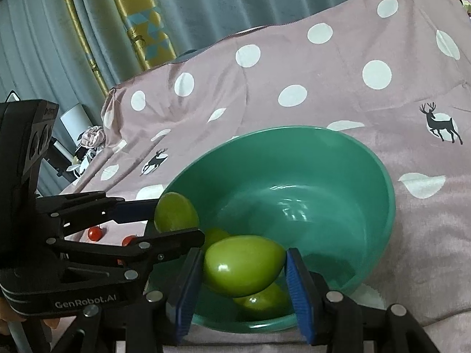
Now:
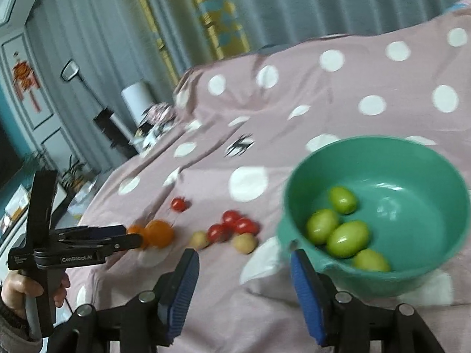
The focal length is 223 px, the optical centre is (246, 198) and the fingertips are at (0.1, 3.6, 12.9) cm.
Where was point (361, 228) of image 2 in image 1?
[256, 247]
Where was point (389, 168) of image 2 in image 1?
[293, 164]
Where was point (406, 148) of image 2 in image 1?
[310, 136]
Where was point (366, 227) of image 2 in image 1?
[267, 244]
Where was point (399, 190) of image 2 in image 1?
[309, 189]
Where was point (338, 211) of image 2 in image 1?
[232, 228]
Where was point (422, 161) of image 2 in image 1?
[331, 149]
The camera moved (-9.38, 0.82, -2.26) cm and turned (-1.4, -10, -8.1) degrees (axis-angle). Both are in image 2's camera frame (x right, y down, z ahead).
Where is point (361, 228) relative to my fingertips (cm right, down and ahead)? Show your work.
Same point in image 1: (256, 247)
Lens distortion: too large to triangulate
Depth by eye ≈ 21.3 cm
Right of the camera ≈ 12.2 cm
Down from the camera ≈ 3.2 cm
From the fingertips = (right, down, depth) − fingertips = (12.2, 3.2, 21.3) − (0.1, 3.6, 12.9) = (12.1, -0.4, 8.4) cm
Between the fingers? no
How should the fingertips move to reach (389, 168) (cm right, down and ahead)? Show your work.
Same point in image 1: (293, 164)
Lens distortion: too large to triangulate
Depth by eye ≈ 25.6 cm
Right of the camera ≈ 19.4 cm
Down from the camera ≈ -4.1 cm
From the fingertips = (right, down, depth) − fingertips = (19.4, -4.1, 25.6) − (0.1, 3.6, 12.9) = (19.3, -7.7, 12.7) cm
Between the fingers? no
